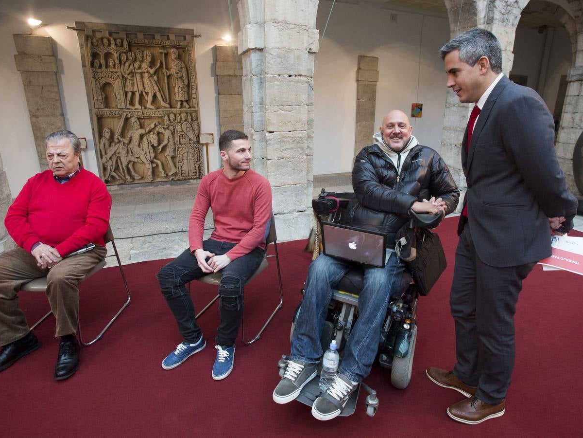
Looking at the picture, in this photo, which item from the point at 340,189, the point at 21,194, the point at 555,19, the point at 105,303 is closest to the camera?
the point at 21,194

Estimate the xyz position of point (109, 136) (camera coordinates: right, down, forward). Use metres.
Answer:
(-3.09, -1.40, 6.35)

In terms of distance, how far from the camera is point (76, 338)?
2388mm

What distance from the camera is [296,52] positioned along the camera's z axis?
393cm

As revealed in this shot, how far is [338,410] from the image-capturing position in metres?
1.76

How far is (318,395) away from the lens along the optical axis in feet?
6.20

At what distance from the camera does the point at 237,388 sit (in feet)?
7.10

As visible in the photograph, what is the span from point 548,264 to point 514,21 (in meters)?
4.56

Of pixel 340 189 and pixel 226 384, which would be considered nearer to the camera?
pixel 226 384

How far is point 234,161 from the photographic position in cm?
242

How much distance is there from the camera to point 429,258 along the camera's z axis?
223 cm

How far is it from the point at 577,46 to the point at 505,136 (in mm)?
6437

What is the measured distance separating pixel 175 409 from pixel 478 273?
1714mm

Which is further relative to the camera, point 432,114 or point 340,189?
point 432,114

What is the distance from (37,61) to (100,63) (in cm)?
85

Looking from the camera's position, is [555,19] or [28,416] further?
[555,19]

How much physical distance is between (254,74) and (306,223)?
1.80 m

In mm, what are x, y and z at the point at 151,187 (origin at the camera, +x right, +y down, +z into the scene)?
(-2574, -577, 6874)

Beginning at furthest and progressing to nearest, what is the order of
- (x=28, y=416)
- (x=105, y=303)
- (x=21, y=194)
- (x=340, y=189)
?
(x=340, y=189)
(x=105, y=303)
(x=21, y=194)
(x=28, y=416)

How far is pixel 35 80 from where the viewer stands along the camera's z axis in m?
5.62

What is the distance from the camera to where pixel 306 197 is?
14.8 ft

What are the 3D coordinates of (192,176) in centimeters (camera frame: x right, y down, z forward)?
(-187, -80, 707)

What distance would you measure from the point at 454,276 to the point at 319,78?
6.39 meters
